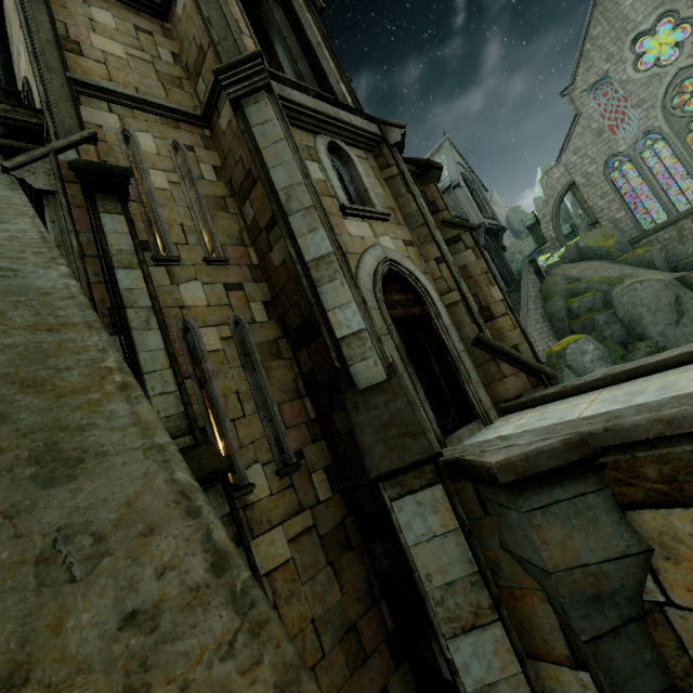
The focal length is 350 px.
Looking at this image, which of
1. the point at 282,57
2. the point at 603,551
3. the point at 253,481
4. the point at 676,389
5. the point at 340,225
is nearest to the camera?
the point at 603,551

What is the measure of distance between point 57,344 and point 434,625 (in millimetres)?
4814

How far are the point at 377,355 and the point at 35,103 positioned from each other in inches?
454

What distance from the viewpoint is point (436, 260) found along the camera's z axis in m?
8.32

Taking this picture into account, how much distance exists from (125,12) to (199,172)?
467 cm

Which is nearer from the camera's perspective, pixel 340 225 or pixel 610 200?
pixel 340 225

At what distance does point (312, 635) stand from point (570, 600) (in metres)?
3.88

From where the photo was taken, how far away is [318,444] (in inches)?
266

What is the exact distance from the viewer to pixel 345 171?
824 cm

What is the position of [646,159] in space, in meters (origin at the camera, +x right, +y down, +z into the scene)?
(42.11, -26.18, 48.56)

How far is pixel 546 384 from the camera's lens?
754 cm

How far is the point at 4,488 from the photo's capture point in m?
0.85

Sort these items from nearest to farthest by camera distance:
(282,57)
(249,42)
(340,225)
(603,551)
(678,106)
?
(603,551) → (340,225) → (249,42) → (282,57) → (678,106)

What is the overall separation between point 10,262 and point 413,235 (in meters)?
7.67

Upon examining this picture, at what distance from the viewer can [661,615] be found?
10.8 ft

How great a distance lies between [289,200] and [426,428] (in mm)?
4302

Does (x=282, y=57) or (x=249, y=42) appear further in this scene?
(x=282, y=57)

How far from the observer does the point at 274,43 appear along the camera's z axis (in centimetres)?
982

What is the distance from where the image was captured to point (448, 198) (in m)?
29.9

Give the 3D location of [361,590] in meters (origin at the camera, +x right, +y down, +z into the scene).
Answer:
(0.26, 4.29, 6.09)

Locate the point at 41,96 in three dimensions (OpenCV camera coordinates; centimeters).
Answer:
(-560, -459, 637)

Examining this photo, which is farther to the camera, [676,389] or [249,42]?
[249,42]

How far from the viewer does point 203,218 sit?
7.33 metres
